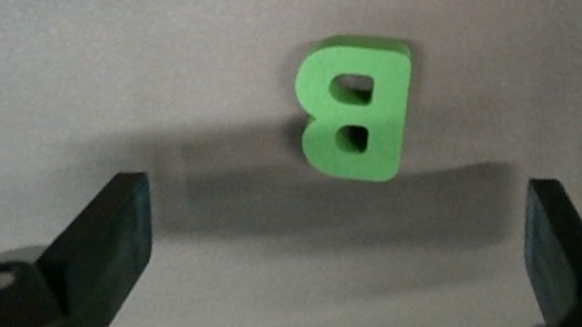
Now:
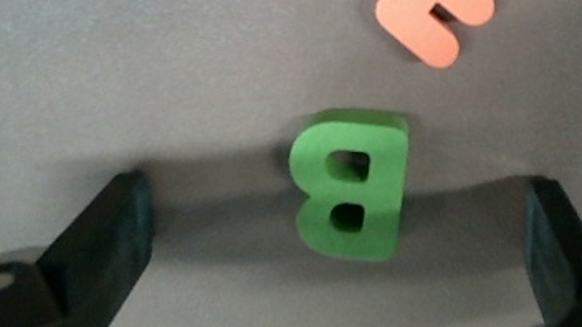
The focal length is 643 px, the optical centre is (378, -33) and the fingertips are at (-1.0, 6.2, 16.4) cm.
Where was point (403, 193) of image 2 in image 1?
[405, 119]
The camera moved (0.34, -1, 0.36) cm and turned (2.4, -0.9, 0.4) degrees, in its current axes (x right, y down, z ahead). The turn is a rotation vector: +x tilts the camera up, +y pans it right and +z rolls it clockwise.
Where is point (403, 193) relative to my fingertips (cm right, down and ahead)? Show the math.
In image 1: (405, 119)
Lens distortion: small
Corrected for the turn = (405, 119) rotated by (-2.4, 0.9, -0.4) degrees = (417, 148)
Disparity in y = 148 - 193 = -45 px
Pixels from centre = 148 - (-33) = 181 px
Depth = (focal length * move down - pixels from centre * move ahead) / disparity = (643 * (-1) - 181 * 0.36) / (-45) = (-643 - 65.16) / (-45) = -708.16 / (-45) = 15.7 cm
Right of the camera = (x - centre x) * depth / focal length = (403 - 378) * 15.7 / 643 = 0.6 cm
Down from the camera = (y - centre y) * depth / focal length = (193 - (-33)) * 15.7 / 643 = 5.5 cm
Offset = (right, down, depth) - fingertips = (0.6, 5.5, 15.7) - (-1.0, 6.2, 16.4) = (1.6, -0.7, -0.7) cm
Between the fingers? yes
